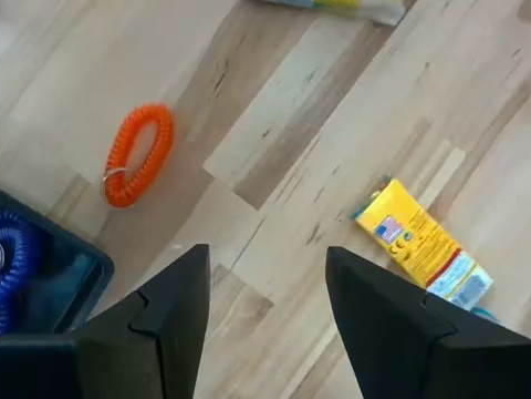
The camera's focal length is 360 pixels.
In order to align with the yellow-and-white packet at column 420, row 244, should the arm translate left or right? right
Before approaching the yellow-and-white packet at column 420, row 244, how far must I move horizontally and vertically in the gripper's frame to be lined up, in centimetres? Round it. right by 10 cm, then down by 4 cm
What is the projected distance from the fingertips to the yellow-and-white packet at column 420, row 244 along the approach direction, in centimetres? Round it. ~10 cm
